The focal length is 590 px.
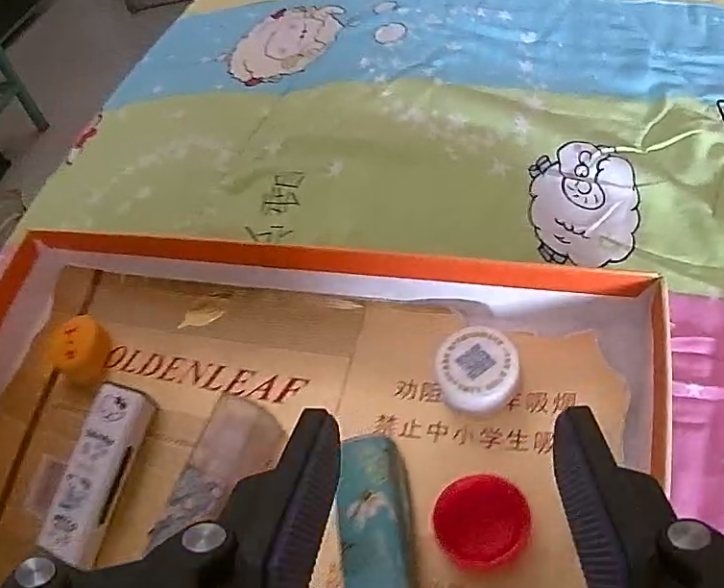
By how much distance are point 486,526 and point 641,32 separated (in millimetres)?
306

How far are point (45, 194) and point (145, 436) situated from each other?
8.73 inches

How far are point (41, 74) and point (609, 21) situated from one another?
2.06 m

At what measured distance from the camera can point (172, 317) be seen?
0.854ft

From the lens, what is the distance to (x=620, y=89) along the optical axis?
0.927 feet

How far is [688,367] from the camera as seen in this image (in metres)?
0.19

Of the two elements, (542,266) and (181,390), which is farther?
(181,390)

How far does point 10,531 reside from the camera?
21.5 cm

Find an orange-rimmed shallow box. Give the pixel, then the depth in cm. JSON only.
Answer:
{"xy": [660, 388], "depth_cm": 16.2}

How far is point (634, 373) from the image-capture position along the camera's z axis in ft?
0.61

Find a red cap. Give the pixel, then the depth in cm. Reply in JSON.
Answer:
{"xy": [482, 520], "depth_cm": 17.1}

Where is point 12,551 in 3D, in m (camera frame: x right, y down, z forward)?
(-0.158, 0.112, 0.208)

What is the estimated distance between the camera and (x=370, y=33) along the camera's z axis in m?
0.37

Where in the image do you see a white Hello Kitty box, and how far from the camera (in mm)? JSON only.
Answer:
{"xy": [95, 462], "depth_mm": 212}

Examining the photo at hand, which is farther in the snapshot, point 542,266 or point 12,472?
point 12,472

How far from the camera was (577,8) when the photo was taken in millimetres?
340

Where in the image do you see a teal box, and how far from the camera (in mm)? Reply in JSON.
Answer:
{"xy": [378, 551], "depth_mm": 170}

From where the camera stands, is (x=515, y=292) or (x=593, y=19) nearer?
(x=515, y=292)

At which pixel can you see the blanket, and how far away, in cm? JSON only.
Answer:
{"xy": [506, 100], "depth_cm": 29.6}

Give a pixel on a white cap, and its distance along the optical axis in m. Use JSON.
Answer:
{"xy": [479, 366], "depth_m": 0.198}

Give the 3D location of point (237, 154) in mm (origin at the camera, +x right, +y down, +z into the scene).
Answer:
(-72, -78, 324)

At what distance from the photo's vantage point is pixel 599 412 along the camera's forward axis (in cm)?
18.7
